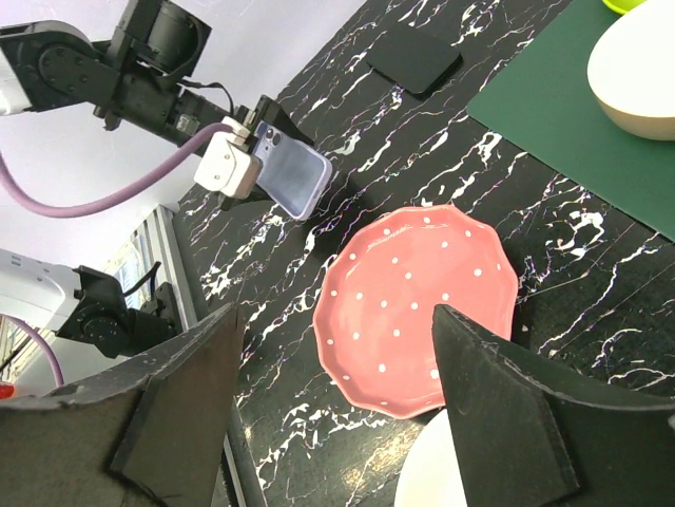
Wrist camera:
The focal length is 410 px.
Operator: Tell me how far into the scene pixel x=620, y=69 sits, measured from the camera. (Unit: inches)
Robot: 12.4 in
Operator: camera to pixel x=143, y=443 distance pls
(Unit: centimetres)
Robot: 7.5 cm
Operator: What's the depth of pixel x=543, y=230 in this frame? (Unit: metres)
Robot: 0.346 m
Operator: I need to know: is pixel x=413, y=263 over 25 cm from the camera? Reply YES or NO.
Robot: YES
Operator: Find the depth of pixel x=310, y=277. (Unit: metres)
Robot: 0.479 m
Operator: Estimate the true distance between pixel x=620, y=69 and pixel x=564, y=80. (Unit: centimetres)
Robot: 8.0 cm
